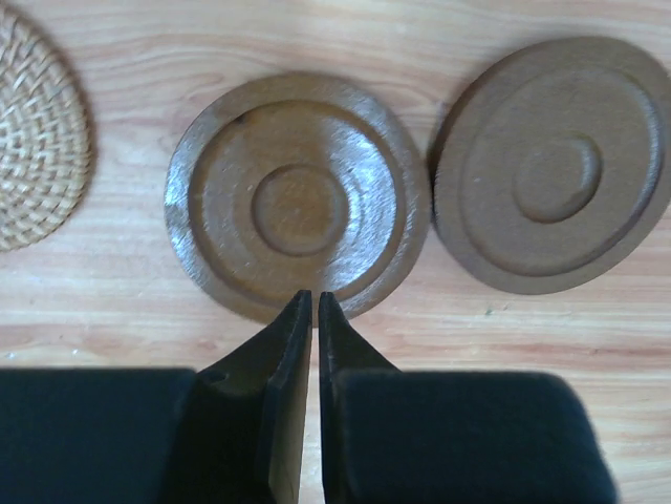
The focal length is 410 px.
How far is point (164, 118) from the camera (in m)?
0.160
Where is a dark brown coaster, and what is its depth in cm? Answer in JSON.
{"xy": [553, 183], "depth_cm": 17.4}
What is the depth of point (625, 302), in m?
0.211
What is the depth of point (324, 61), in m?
0.157
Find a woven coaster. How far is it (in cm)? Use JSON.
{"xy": [45, 137], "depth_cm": 15.4}
